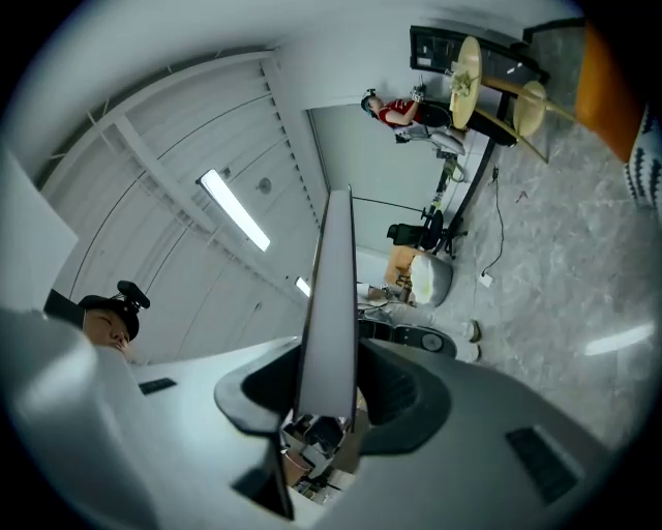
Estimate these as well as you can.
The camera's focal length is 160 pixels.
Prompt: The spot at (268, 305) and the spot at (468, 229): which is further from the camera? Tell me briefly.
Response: I'd go with the spot at (268, 305).

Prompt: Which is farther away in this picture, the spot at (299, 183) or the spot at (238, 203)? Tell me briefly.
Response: The spot at (299, 183) is the farther one.

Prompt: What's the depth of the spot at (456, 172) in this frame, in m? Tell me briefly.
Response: The spot at (456, 172) sits about 1.52 meters away.

